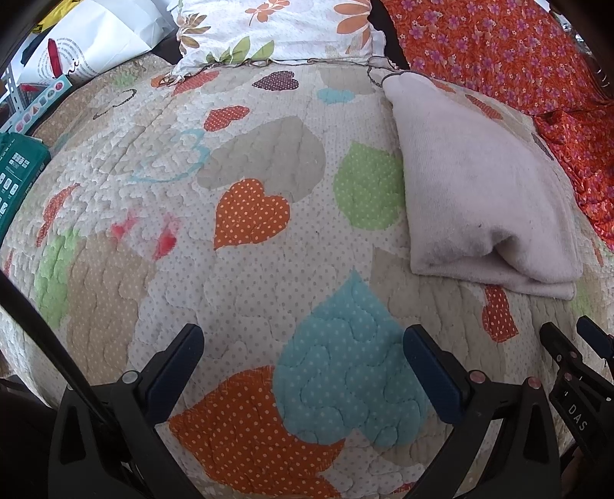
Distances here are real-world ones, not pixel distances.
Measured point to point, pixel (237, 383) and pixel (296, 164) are 16.4 centimetres apart.
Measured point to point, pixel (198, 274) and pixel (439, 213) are 14.5 centimetres apart.
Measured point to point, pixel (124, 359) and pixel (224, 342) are 6.9 centimetres apart.
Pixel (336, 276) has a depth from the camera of 13.2 centimetres.
